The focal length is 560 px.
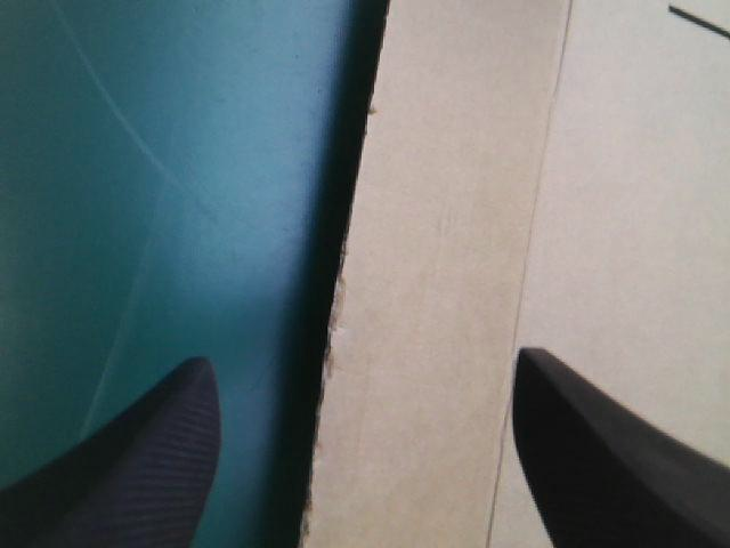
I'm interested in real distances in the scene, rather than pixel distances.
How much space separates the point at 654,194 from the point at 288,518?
8.78 inches

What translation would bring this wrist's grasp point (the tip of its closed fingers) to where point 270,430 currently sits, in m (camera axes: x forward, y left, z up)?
(0.098, 0.036, -0.040)

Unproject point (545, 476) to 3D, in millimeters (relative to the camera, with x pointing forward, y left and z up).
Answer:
(103, -33, -42)

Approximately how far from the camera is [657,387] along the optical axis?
0.28 meters

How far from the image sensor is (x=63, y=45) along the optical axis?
19.4 cm

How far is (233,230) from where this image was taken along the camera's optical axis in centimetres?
21.2

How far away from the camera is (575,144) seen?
0.26 m

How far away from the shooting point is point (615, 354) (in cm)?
27.1

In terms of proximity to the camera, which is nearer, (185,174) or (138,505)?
(138,505)

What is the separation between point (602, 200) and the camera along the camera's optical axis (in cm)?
26.7

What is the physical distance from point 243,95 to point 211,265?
0.213 feet

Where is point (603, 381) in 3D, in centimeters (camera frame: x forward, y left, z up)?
(26.9, -11.5, -6.4)

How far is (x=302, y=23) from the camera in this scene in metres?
0.22

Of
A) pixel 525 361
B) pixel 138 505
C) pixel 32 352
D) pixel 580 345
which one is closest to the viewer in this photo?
pixel 138 505

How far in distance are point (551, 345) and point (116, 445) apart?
0.22m

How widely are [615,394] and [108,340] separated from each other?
22.5 cm

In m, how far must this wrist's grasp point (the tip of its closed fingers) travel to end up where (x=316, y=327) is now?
0.10

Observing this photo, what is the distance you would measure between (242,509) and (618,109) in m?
0.24

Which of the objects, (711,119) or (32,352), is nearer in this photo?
(32,352)

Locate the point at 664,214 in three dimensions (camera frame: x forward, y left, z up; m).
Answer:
(0.280, -0.149, 0.016)

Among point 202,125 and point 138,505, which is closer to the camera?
point 138,505

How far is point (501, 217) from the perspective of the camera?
9.53 inches

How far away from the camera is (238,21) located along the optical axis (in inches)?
8.36

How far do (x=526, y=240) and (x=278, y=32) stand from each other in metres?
0.14

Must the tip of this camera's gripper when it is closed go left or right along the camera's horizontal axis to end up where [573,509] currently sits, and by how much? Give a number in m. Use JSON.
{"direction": "right", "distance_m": 0.033}

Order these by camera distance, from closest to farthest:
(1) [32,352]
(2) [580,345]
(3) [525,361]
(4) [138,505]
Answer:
1. (4) [138,505]
2. (3) [525,361]
3. (1) [32,352]
4. (2) [580,345]

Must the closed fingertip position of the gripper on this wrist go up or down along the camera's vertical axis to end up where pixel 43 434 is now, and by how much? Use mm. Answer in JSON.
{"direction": "down", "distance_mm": 33}
